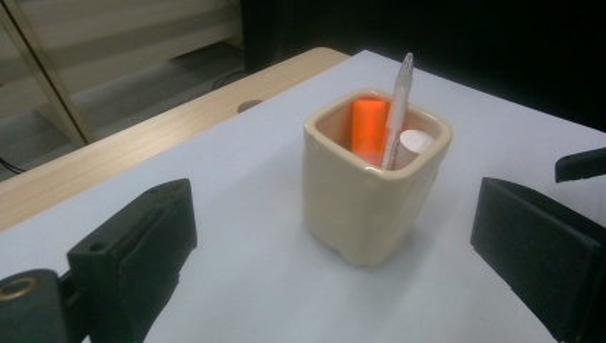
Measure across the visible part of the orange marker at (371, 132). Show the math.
True size ≈ 2.4 cm
Opposite edges: (352, 132), (383, 132)
Size in pixels = 383 - 352 = 31 px
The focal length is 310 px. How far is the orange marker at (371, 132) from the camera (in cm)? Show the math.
Distance = focal length · true size / size in pixels = 310 · 2.4 / 31 = 24.0 cm
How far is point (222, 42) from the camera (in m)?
2.205
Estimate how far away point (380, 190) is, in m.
0.180
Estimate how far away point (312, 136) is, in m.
0.197
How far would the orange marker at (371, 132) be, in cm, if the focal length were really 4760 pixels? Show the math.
Distance = focal length · true size / size in pixels = 4760 · 2.4 / 31 = 368.5 cm
